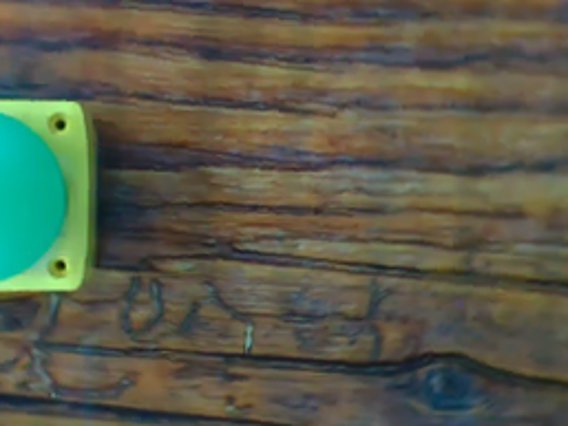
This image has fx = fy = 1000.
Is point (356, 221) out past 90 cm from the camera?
No
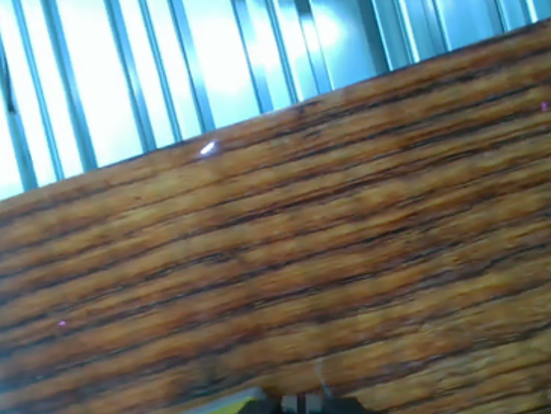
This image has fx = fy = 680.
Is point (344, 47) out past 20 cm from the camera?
Yes
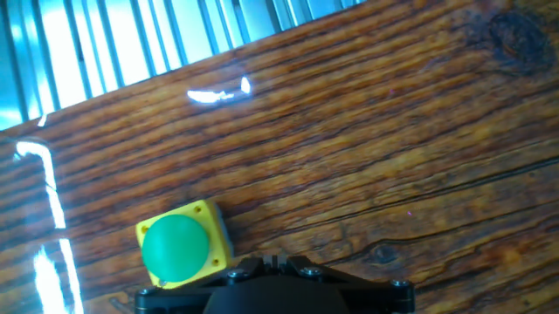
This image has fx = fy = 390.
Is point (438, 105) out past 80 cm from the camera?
No
